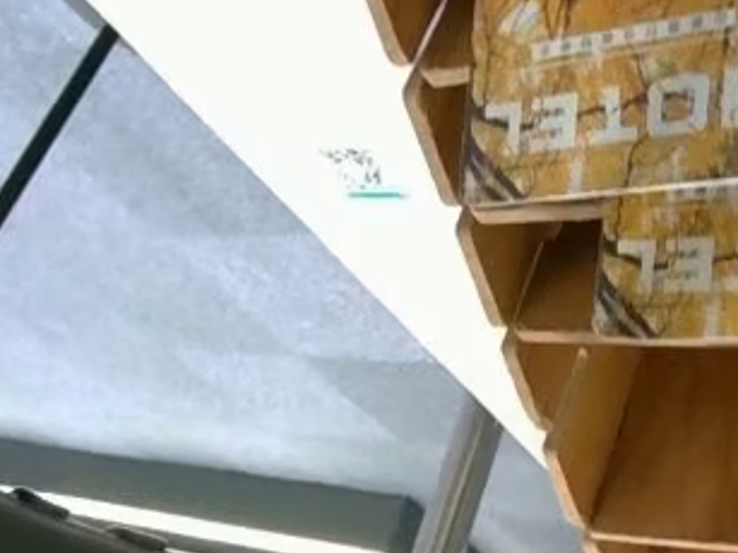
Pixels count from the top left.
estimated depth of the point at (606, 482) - 22.0 cm
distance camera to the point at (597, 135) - 15.0 cm
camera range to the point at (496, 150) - 16.1 cm
